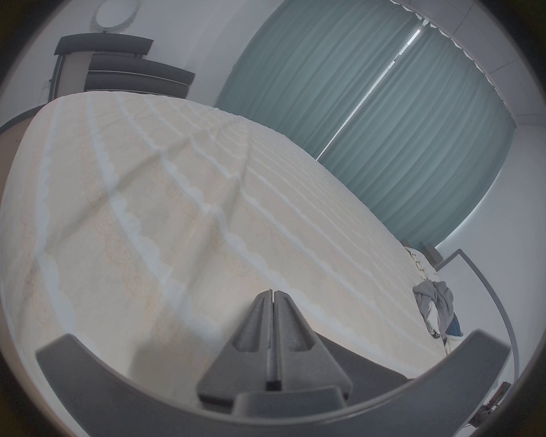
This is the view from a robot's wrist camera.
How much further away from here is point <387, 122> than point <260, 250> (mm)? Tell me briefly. About 851 mm further away.
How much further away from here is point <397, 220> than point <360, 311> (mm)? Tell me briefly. About 1104 mm further away.
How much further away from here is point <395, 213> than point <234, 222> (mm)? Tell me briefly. About 1102 mm further away.
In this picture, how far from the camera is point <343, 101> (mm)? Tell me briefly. Somewhere near 1109 mm.
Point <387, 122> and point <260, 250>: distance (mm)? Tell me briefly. Looks like 1675 mm.
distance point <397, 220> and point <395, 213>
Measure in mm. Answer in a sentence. They're about 92 mm apart.
